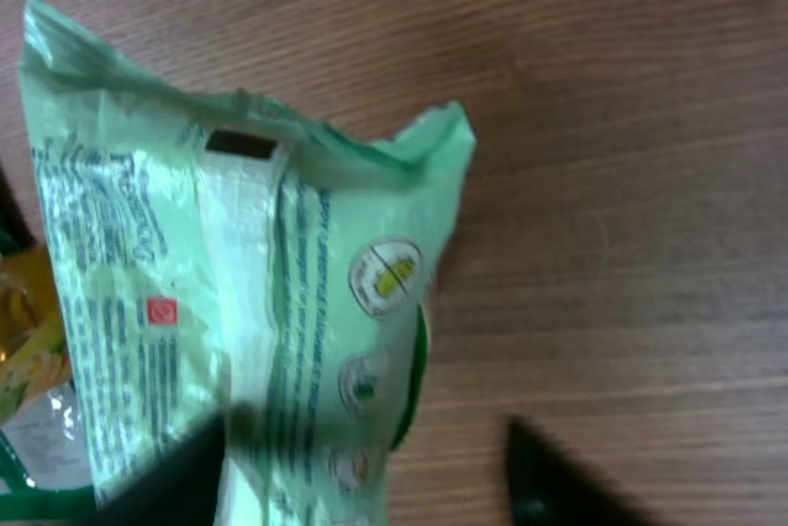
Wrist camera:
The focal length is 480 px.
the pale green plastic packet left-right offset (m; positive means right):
-0.017
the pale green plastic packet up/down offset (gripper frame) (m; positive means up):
+0.046
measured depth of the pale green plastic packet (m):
0.070
